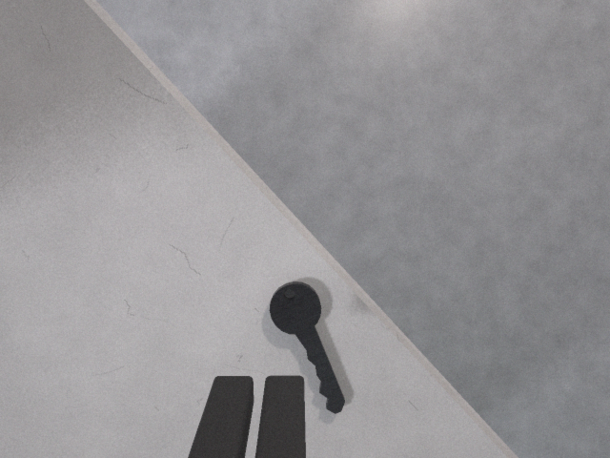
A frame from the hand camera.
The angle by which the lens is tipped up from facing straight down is 5 degrees.
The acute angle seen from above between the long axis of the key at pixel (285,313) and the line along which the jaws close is 60 degrees.
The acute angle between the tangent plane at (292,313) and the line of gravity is 90 degrees.
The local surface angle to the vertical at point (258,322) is 90 degrees.
